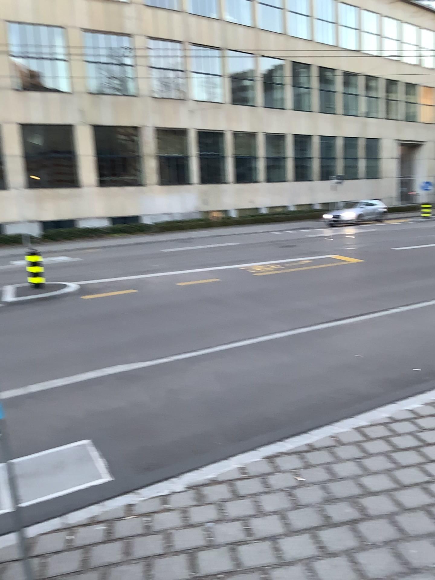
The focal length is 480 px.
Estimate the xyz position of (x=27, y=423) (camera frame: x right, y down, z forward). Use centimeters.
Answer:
(-154, 114, 390)

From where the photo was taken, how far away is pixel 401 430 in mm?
3266

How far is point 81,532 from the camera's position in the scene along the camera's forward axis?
2.49 meters

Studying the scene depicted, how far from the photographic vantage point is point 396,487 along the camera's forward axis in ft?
8.59

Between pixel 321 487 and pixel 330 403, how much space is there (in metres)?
1.20

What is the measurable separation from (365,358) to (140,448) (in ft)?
8.31

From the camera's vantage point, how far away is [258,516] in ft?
8.17

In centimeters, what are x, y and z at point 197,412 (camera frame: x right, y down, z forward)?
(-16, 104, 389)

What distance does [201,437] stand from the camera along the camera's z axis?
11.3 ft

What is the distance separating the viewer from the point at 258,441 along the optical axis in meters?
3.30

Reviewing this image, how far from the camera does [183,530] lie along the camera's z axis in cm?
243

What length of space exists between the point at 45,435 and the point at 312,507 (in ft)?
7.06

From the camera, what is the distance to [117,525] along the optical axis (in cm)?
252

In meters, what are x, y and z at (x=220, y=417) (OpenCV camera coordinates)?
(0.03, 1.04, 3.77)

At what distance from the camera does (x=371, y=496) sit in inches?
101
